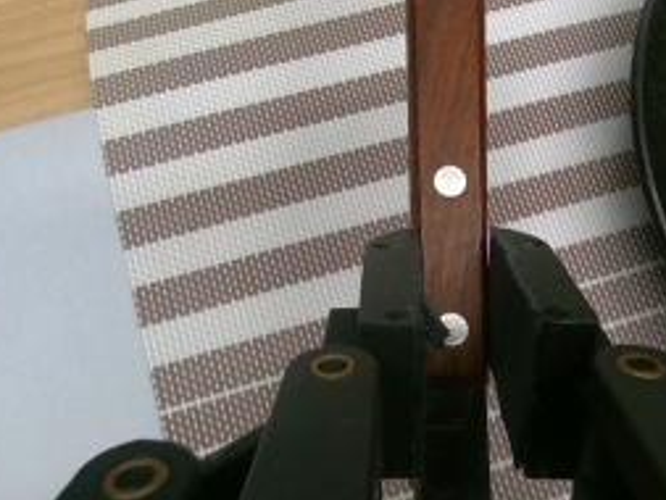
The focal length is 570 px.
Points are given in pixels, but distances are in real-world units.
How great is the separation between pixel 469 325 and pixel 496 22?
0.409ft

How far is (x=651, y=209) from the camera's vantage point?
5.27 inches

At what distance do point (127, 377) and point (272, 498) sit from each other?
115 millimetres

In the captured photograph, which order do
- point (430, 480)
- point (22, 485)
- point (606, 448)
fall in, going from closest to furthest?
point (606, 448), point (430, 480), point (22, 485)

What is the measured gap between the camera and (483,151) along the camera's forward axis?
92 mm

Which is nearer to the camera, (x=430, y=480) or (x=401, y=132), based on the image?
(x=430, y=480)

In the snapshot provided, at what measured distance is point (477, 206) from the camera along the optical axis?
91 millimetres

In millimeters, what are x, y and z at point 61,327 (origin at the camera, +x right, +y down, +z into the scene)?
(-72, 21, 161)

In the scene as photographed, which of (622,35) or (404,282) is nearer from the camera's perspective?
(404,282)

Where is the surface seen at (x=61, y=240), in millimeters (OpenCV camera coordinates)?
(-75, -2, 168)

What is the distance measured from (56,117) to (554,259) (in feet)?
0.51

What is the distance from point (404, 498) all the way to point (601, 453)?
0.08 m

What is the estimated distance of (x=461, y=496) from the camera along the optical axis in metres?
0.09

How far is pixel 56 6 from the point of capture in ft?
0.69

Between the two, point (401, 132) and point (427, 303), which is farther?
point (401, 132)

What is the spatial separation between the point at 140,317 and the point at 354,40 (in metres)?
0.10

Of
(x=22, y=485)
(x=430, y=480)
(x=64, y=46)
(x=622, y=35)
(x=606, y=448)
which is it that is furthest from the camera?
(x=64, y=46)

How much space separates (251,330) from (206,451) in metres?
0.03

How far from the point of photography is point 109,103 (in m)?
0.18

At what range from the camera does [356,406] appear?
0.06 meters

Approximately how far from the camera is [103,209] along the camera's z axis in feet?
0.56

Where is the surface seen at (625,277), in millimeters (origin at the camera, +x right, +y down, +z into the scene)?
(82, 8, 152)

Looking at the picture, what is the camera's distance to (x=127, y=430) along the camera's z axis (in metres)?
0.15
